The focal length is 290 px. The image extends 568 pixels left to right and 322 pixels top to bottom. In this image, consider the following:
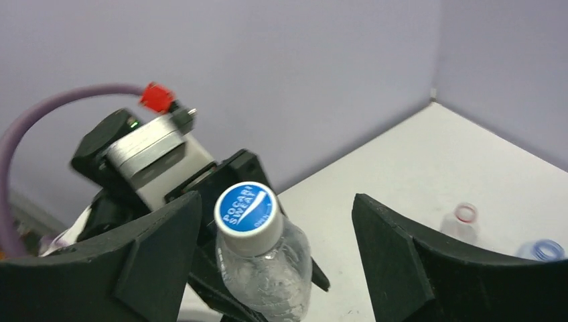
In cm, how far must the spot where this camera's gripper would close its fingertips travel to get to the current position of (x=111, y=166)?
17.1

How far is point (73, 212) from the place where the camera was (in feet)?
1.976

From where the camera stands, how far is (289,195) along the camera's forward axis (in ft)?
2.726

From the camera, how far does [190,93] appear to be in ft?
1.875

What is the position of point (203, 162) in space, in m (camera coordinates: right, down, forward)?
(-0.061, 0.001, 0.227)

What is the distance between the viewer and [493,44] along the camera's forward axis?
672 millimetres

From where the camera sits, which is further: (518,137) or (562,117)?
(518,137)

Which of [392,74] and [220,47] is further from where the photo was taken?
[392,74]

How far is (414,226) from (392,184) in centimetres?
70.9

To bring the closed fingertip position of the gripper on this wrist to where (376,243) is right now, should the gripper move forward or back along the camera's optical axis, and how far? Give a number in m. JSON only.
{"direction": "back", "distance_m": 0.037}

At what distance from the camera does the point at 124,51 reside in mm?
483

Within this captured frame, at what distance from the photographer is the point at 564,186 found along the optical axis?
63.7cm

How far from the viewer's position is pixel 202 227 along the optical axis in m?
0.226

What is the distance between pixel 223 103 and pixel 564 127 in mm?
741

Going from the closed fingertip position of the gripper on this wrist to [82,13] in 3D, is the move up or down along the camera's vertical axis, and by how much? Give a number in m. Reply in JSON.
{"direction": "up", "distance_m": 0.239}

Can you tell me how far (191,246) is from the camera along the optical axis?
13.2 centimetres

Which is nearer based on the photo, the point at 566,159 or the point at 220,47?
the point at 220,47

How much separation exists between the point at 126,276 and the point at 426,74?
95.5 cm

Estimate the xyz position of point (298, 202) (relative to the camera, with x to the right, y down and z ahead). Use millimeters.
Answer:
(46, 115, 804)

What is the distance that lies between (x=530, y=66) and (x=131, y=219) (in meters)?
0.812

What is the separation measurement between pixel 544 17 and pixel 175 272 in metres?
0.776

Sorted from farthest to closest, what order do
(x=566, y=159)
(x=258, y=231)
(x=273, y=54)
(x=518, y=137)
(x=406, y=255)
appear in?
1. (x=518, y=137)
2. (x=566, y=159)
3. (x=273, y=54)
4. (x=258, y=231)
5. (x=406, y=255)

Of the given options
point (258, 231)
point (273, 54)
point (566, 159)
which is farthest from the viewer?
point (566, 159)

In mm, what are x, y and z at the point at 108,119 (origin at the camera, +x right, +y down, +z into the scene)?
(-156, -37, 259)

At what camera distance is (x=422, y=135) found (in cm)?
84.9

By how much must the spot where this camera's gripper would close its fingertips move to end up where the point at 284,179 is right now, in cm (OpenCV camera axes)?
(1.0, 3.5, 68.0)
